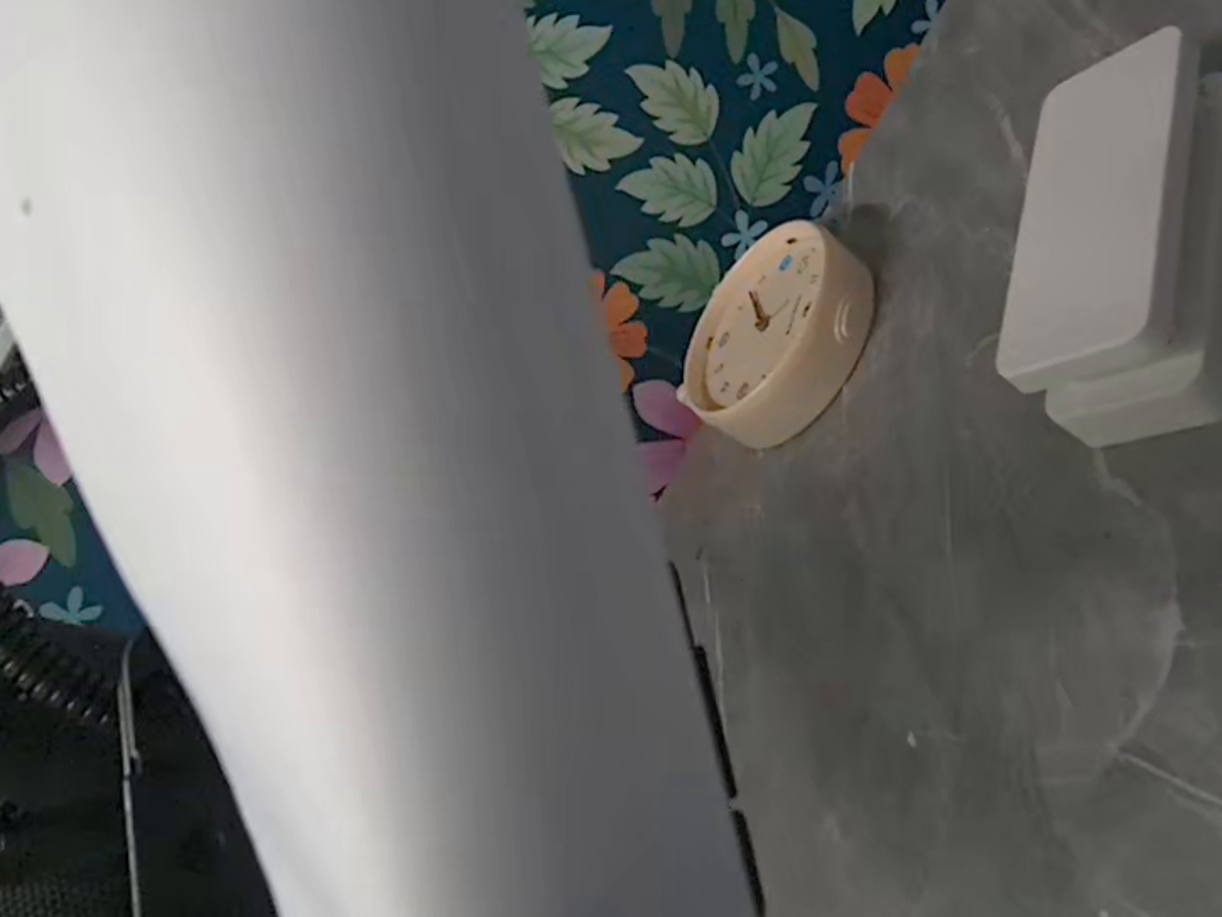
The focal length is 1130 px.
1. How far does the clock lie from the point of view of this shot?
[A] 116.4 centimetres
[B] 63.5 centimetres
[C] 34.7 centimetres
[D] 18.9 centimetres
B
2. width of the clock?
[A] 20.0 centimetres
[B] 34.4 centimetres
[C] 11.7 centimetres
C
